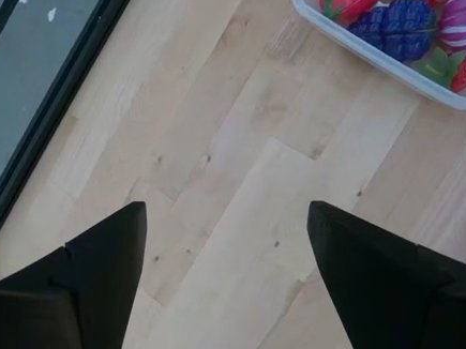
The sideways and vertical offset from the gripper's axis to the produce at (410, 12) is 150 millimeters right and 72 millimeters up.
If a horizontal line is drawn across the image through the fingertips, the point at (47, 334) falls below it.
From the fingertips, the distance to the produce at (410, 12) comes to 249 millimeters.
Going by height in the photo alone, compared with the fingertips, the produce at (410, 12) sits higher.
